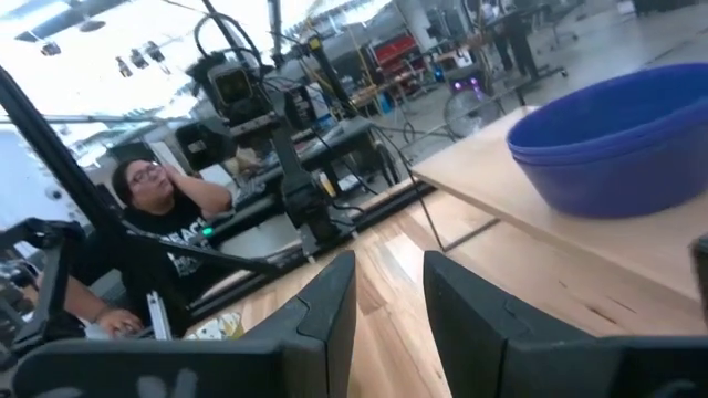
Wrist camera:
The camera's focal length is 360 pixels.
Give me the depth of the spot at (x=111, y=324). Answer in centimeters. about 129.8 centimeters
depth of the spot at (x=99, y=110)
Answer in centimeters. about 380.6 centimeters
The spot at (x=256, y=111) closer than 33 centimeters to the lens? nope
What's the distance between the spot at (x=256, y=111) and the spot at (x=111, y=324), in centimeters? about 124.4 centimeters
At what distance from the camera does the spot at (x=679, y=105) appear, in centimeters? about 23.5 centimeters
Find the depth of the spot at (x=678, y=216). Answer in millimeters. about 198 millimeters
